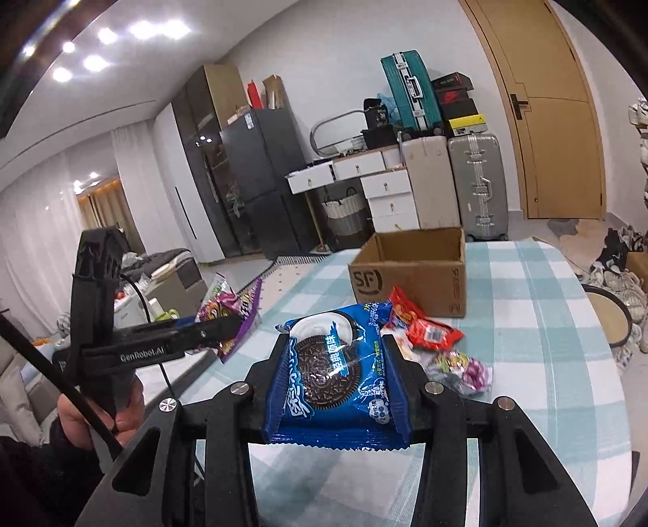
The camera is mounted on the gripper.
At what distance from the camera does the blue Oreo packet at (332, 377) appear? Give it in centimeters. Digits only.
9.9
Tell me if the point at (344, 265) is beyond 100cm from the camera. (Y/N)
N.
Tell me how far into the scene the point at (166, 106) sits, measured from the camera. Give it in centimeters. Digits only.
247.0
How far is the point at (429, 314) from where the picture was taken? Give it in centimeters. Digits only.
45.1
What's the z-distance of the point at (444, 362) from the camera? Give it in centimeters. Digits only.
27.5
